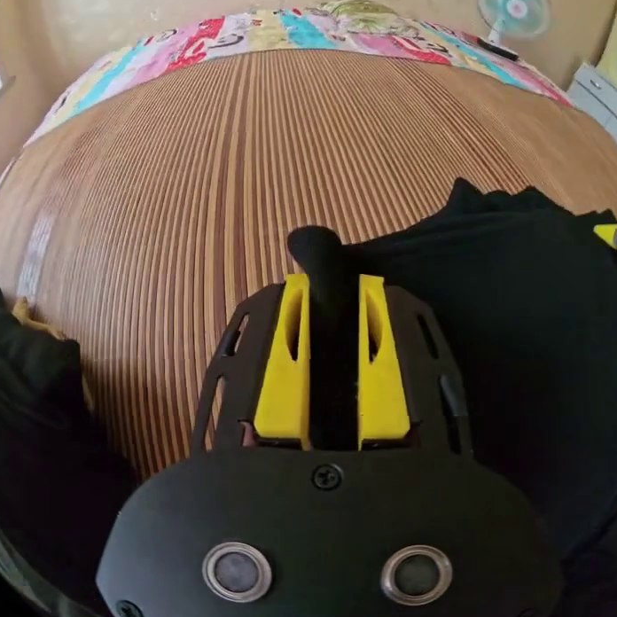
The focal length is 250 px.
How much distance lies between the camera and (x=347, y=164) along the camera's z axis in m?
0.30

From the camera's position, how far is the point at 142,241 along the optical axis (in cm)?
26.0

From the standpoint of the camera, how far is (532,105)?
1.463 ft

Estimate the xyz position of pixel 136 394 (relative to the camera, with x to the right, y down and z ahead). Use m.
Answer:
(-0.169, 0.087, 0.207)

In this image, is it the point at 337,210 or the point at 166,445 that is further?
the point at 337,210

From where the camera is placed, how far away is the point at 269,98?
1.189ft

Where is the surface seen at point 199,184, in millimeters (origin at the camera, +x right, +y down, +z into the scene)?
(-148, -157, 287)

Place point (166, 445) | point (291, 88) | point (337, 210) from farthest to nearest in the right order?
point (291, 88), point (337, 210), point (166, 445)

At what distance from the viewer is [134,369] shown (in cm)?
21.4

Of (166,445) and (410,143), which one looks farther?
(410,143)

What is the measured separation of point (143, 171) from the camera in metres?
0.30

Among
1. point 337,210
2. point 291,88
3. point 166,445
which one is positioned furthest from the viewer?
point 291,88

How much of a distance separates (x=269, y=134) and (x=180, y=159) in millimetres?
141

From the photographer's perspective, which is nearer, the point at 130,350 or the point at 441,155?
the point at 130,350

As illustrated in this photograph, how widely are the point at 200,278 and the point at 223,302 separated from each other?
38 millimetres

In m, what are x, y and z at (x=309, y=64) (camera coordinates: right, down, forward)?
(-0.018, -0.596, 0.430)

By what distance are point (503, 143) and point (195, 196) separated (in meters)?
0.58

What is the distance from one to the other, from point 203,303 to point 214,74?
60.4 cm

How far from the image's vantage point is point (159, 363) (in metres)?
0.22

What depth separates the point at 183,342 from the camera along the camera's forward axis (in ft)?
0.73

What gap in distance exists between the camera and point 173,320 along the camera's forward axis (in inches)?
9.08

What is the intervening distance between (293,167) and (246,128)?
5.30 inches

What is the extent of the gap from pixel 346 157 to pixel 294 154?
72 millimetres
